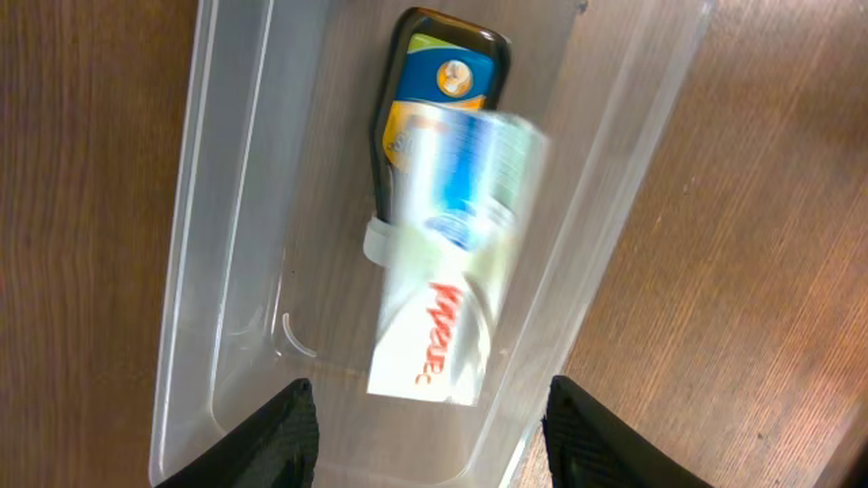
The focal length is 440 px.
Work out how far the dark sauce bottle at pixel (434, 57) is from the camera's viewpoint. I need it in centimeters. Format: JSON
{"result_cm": 17.2}
